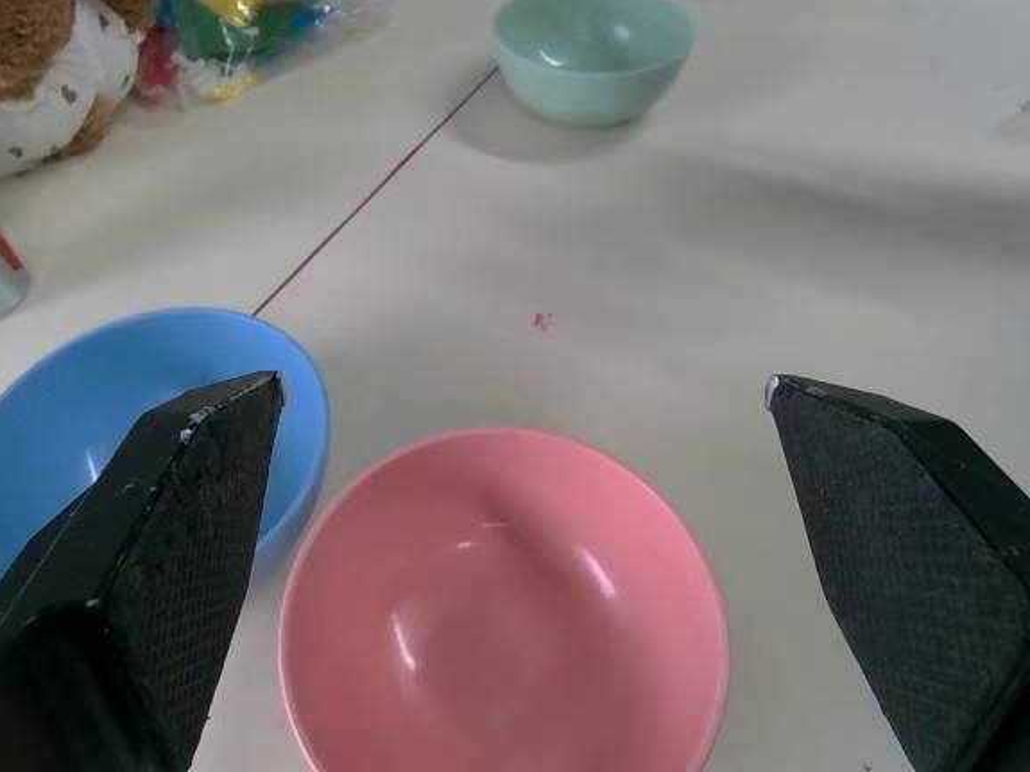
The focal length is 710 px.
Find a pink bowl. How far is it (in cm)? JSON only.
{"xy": [502, 606], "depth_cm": 24.3}
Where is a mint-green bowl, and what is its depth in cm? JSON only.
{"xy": [590, 54], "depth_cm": 47.0}
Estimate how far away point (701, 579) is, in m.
0.205
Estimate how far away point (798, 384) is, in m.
0.092
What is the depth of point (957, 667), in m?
0.065
